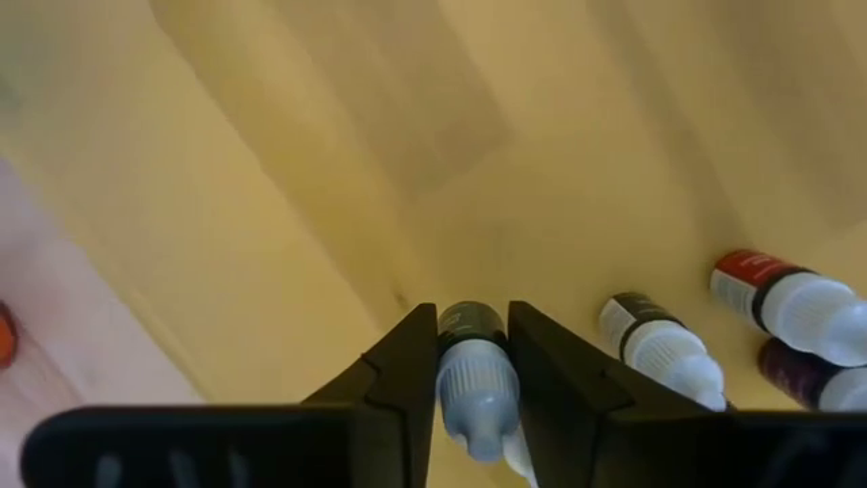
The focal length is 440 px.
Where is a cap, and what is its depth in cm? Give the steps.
Location: (477, 378)
Edges: (440, 400), (518, 400)
Size in the image = 518 - 440 = 78 px
Real size ≈ 1.5 cm
Distance from the camera = focal length × real size / size in the image = 440 × 1.5 / 78 = 8.5 cm
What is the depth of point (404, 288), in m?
0.140
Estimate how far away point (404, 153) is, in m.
0.131
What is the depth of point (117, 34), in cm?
12.9
